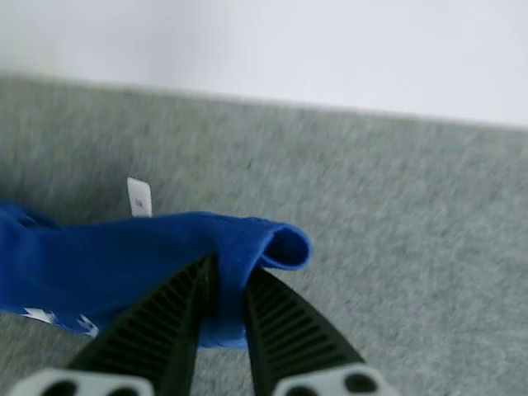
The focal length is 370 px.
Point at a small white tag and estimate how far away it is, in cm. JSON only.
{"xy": [139, 198], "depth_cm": 39.1}
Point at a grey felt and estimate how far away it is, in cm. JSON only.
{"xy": [395, 214], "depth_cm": 37.0}
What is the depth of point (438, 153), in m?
0.398
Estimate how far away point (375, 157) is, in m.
0.400
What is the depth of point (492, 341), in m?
0.317
